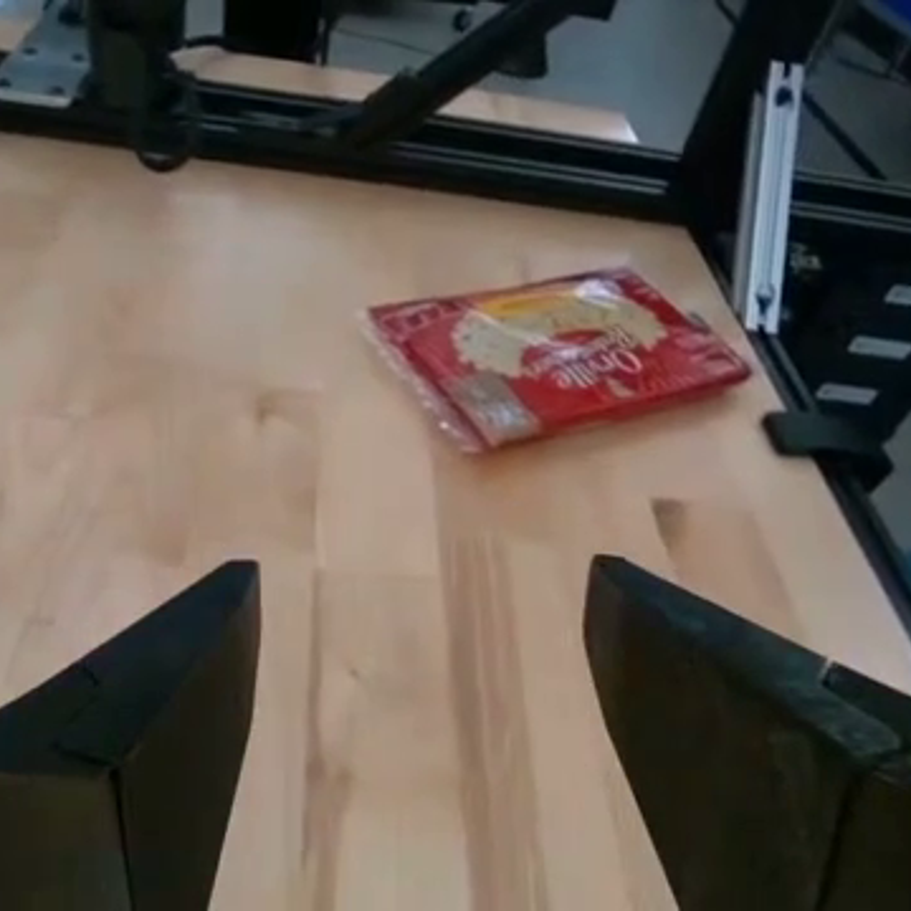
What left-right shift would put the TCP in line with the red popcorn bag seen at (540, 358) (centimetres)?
Approximately 7.6 cm to the right.
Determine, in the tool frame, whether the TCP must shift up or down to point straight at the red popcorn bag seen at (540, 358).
It's down in the gripper's frame.
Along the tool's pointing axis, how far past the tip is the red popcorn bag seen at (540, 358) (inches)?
10.7 in from the fingertips.
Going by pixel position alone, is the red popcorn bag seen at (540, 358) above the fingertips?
Yes.
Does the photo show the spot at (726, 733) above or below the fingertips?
The spot at (726, 733) appears below the fingertips in the photo.
